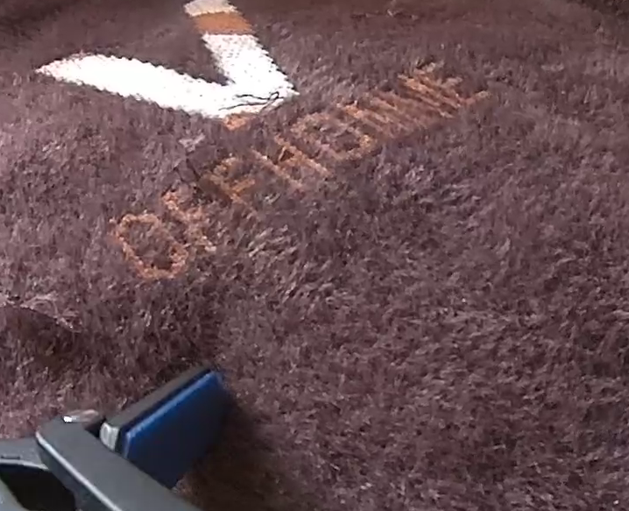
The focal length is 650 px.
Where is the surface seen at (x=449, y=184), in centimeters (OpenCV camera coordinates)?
(4.1, -2.2, 19.7)

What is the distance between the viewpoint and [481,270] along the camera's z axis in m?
0.169

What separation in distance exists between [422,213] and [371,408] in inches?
2.72

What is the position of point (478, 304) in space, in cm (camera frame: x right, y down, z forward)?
(4.1, 1.3, 16.0)

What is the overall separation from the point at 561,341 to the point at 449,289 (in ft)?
0.104

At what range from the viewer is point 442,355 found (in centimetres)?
15.0

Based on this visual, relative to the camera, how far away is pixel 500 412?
5.34 inches

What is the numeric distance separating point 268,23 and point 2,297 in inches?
7.43

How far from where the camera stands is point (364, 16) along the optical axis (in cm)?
29.6

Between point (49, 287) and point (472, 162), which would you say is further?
point (472, 162)

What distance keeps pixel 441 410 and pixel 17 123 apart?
0.203 metres

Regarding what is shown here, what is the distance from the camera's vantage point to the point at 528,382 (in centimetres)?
14.1

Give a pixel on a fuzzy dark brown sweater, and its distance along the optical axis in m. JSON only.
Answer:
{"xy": [410, 193], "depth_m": 0.195}

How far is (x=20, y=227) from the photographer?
0.195 m

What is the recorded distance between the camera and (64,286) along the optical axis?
17.4 centimetres

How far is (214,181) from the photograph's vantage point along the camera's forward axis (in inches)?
8.15

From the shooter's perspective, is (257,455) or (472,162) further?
(472,162)

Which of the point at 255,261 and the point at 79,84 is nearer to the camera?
the point at 255,261
